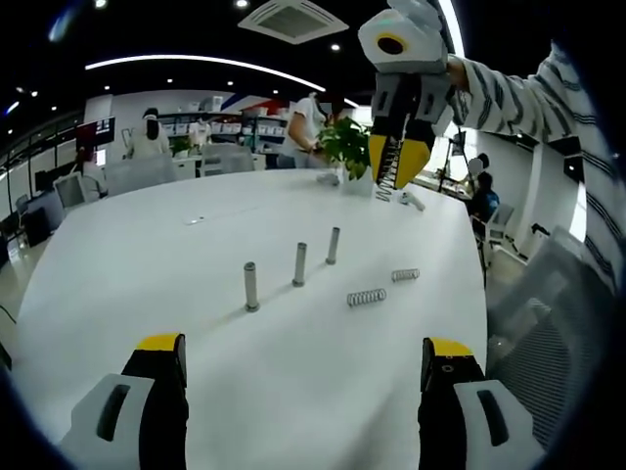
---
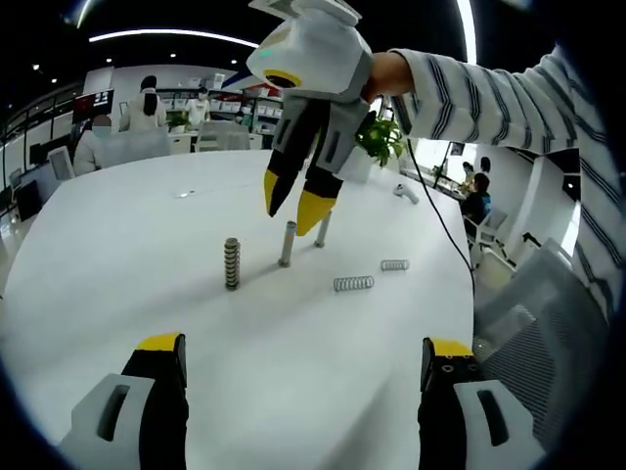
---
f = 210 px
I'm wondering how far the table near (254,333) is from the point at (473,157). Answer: around 586.4 centimeters
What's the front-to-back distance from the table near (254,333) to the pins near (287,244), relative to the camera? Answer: around 7.6 centimeters
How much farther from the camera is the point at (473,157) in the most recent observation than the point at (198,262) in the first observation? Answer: 328.8 centimeters
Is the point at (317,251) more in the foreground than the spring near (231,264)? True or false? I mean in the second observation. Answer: false
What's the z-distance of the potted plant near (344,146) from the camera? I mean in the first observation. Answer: around 75.4 centimeters
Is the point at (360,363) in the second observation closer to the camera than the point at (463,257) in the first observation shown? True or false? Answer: true
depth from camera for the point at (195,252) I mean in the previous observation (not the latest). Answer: around 31.0 centimeters
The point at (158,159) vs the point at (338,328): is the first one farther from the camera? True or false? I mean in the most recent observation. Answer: true
